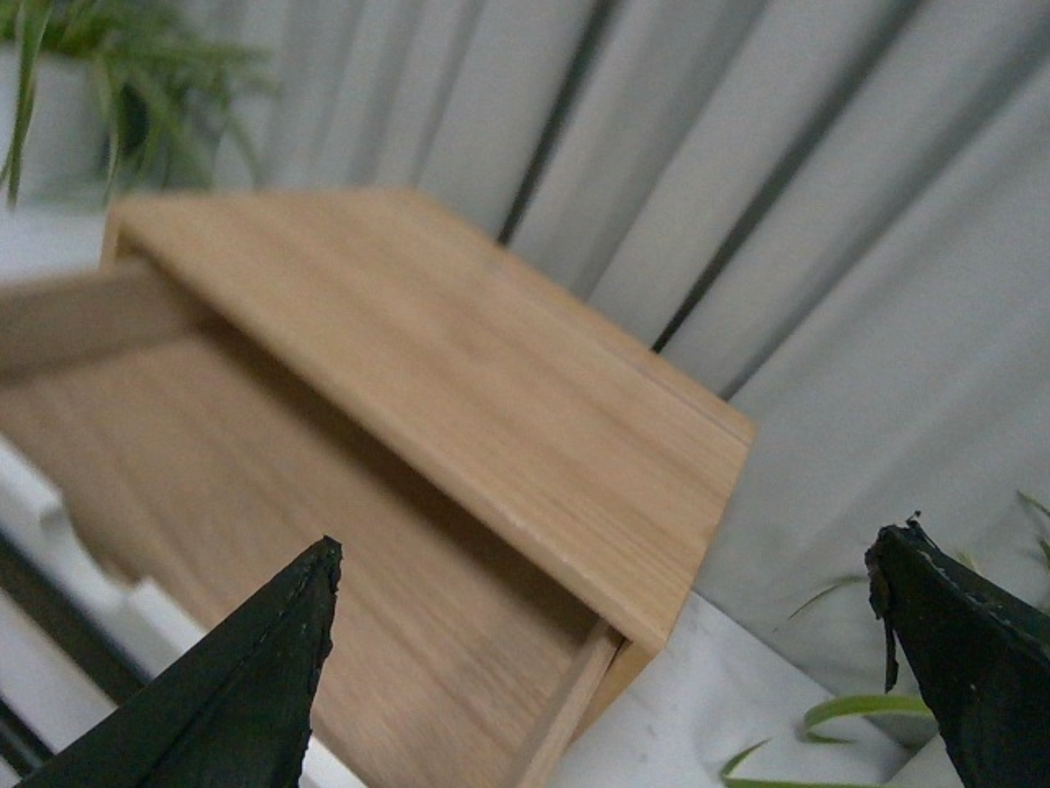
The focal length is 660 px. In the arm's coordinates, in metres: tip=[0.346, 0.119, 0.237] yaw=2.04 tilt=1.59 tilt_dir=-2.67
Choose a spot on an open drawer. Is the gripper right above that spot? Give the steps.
Open drawer: pixel (246, 476)
Going straight down, the gripper lands: below the image
Offset right in the image ≈ -0.080 m
Offset up in the image ≈ 0.204 m
Image right, in the arm's axes = (cos(yaw), sin(yaw)) = (cos(2.04), sin(2.04)) = (-0.452, 0.892)
Image up, in the arm's axes = (-sin(yaw), cos(yaw)) = (-0.892, -0.452)
Move = offset right × image right + offset up × image up = -0.080 × (-0.452, 0.892) + 0.204 × (-0.892, -0.452) = (-0.146, -0.164) m
Goal = tip + move = (0.346, 0.119) + (-0.146, -0.164) = (0.200, -0.045) m
Length of the move = √((-0.146)² + (-0.164)²) = 0.220 m
Lined up (within 0.02 m)? 0.220 ≥ 0.02, so no
